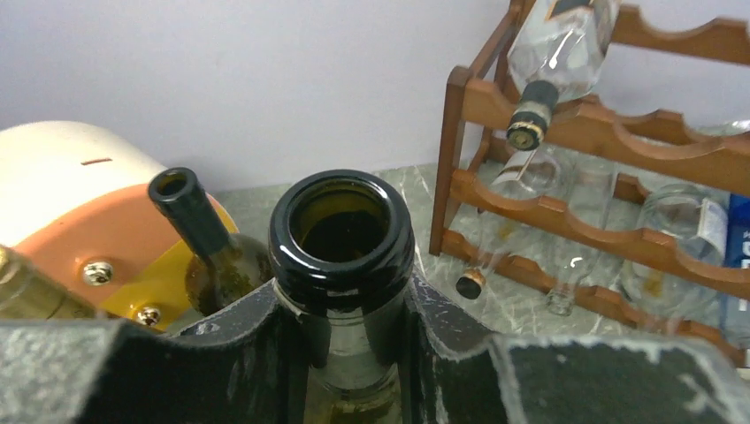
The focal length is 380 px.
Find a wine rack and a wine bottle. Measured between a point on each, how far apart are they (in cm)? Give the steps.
Wine rack: pixel (707, 159), depth ≈ 27.4 cm
Wine bottle: pixel (558, 49), depth ≈ 31.5 cm
Offset across the image ≈ 13.2 cm
Depth offset = 31.5 − 27.4 = 4.1 cm
Distance = √(offset across the image² + depth offset²) = √(13.2² + 4.1²) = 13.8 cm
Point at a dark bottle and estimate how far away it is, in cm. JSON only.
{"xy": [230, 267], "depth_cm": 28.0}
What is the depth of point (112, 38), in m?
0.443
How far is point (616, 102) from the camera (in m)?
0.599
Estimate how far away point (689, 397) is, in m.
0.031
